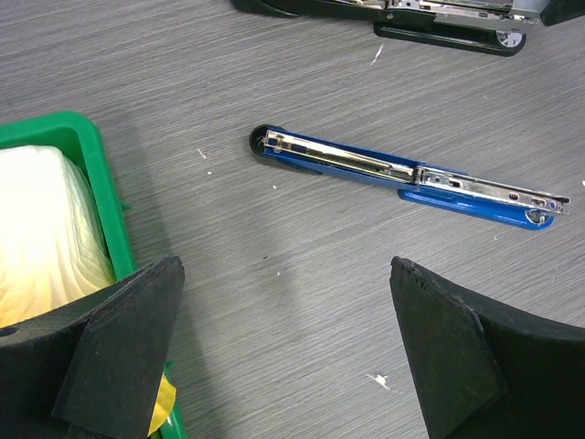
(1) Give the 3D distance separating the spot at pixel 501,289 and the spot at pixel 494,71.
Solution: 21.1 cm.
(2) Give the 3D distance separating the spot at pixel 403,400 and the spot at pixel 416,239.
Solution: 13.8 cm.
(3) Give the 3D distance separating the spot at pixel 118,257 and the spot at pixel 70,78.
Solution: 17.1 cm.
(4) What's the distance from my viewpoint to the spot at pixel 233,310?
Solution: 29.1 cm.
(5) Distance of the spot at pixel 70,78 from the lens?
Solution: 29.1 cm.
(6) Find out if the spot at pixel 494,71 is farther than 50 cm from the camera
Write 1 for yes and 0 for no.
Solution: 0
